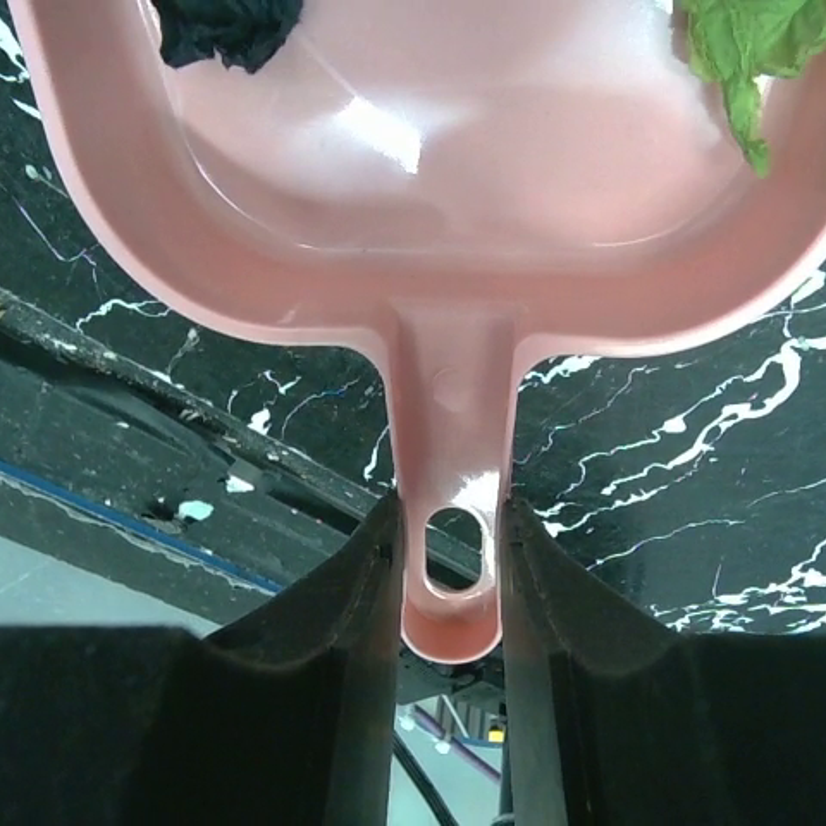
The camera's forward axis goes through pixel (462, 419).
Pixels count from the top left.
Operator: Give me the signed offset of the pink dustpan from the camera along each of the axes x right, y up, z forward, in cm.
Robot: (0.2, 4.9, 14.3)
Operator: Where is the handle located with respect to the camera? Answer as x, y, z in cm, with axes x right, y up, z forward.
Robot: (-0.2, 0.8, 13.9)
